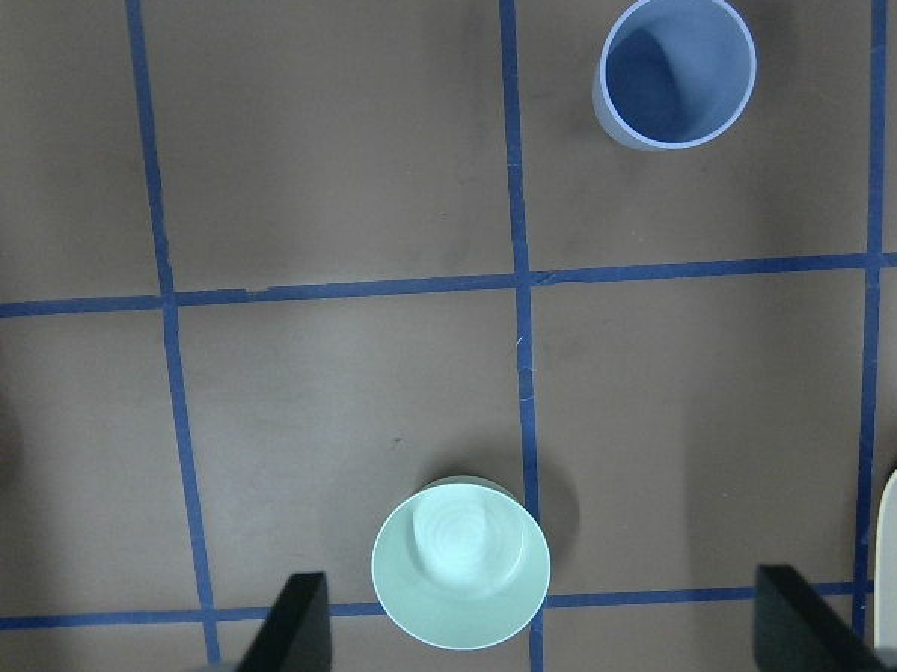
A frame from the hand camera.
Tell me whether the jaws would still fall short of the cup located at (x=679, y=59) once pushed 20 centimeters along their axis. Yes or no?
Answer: yes
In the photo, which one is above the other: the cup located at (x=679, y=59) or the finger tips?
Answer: In the photo, the cup located at (x=679, y=59) is above the finger tips.
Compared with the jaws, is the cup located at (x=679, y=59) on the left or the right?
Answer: From what I can see, right.
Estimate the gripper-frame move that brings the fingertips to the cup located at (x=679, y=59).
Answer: You'd move 10.2 centimeters right, 19.5 centimeters up and 28.5 centimeters forward.
